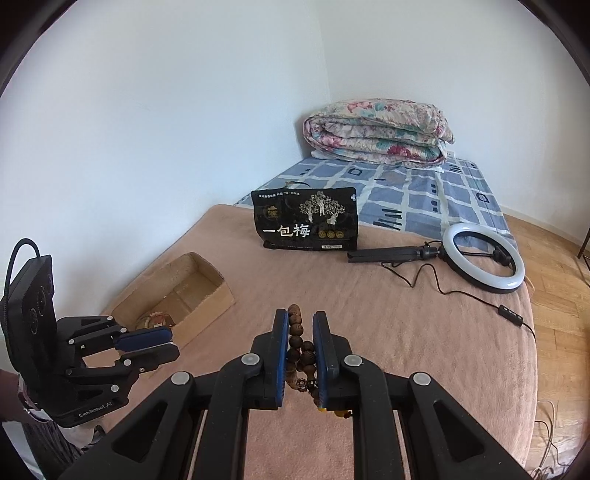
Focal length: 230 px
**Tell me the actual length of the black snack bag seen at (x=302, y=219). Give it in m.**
0.236 m

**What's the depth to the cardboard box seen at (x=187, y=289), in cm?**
47.4 cm

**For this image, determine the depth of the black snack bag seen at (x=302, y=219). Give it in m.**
0.502 m

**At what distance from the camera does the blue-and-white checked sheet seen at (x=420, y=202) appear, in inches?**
26.9 in

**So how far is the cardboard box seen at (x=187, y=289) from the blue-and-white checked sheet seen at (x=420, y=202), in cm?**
75.5 cm

